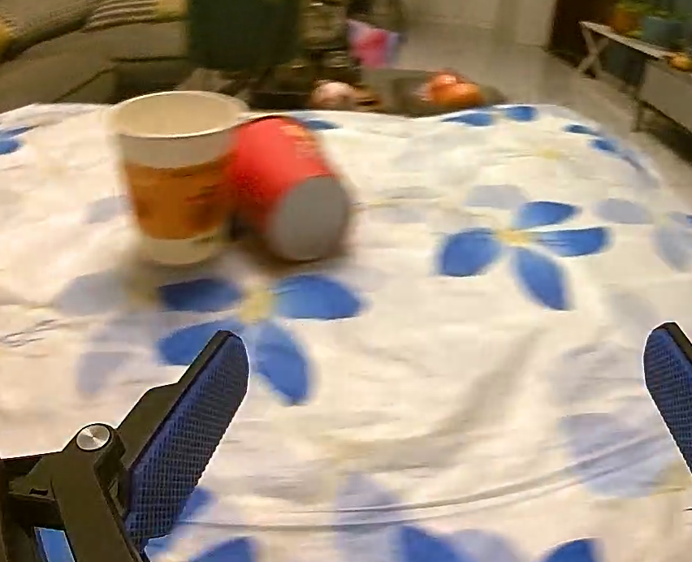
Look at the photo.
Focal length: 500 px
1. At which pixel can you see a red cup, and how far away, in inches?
(291, 197), 9in
